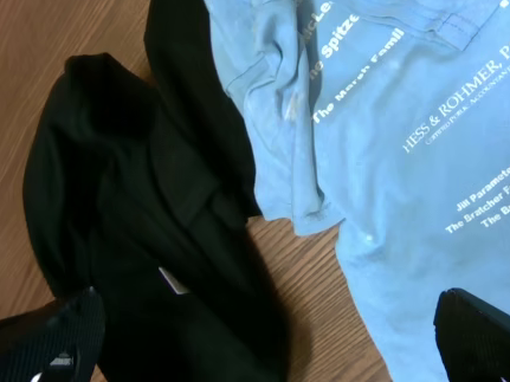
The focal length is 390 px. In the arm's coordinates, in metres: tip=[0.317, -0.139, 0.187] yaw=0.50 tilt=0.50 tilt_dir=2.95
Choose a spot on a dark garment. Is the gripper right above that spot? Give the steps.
Dark garment: pixel (134, 212)
Going straight down, the gripper lands at: (373, 190)
Gap right in the image: about -0.208 m
Gap up in the image: about -0.035 m
Image right, in the arm's axes = (cos(yaw), sin(yaw)) = (cos(0.50), sin(0.50)) = (0.878, 0.479)
Image up, in the arm's axes = (-sin(yaw), cos(yaw)) = (-0.479, 0.878)
Move = gap right * image right + gap up * image up = -0.208 * (0.878, 0.479) + (-0.035) * (-0.479, 0.878) = (-0.166, -0.130) m
New position = tip + move = (0.317, -0.139) + (-0.166, -0.130) = (0.151, -0.269) m
Distance to move = sqrt((-0.166)^2 + (-0.130)^2) = 0.211 m
Lined up (within 0.02 m)? 0.211 >= 0.02, so no
